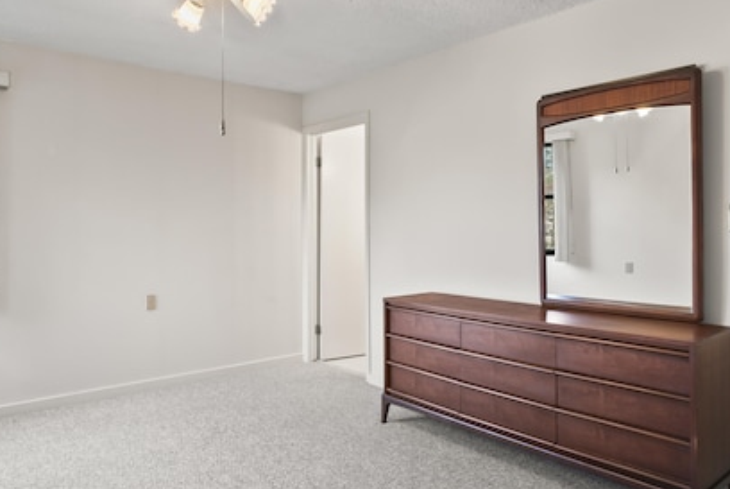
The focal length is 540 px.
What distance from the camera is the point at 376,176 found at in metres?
4.18

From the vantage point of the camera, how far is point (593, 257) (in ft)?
9.79

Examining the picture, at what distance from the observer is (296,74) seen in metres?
4.19

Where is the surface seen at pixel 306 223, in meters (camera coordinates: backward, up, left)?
(-4.80, 0.19, 0.53)

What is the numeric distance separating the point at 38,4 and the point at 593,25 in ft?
9.69

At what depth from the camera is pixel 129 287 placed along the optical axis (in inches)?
151

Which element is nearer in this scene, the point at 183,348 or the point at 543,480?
the point at 543,480

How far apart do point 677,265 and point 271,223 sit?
3.03 metres

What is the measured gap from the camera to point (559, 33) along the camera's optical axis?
3.10m

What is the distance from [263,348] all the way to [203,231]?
3.77 ft

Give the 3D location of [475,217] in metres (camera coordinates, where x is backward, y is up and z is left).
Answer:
(-3.54, 0.17, -0.69)

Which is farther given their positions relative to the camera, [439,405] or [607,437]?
[439,405]

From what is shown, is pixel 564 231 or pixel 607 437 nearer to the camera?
pixel 607 437

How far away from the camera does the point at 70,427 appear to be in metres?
3.17

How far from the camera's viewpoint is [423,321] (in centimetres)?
323

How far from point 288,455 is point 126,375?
1.66m

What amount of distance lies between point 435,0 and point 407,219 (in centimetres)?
155

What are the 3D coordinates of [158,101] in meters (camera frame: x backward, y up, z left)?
(-3.93, 1.08, 1.56)

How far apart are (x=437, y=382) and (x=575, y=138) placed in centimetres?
154

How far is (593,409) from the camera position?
2.49 meters

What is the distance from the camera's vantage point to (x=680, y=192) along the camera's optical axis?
264 cm

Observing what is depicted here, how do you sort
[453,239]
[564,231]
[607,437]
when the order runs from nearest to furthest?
[607,437]
[564,231]
[453,239]

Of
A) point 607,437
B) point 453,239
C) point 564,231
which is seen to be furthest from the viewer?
point 453,239
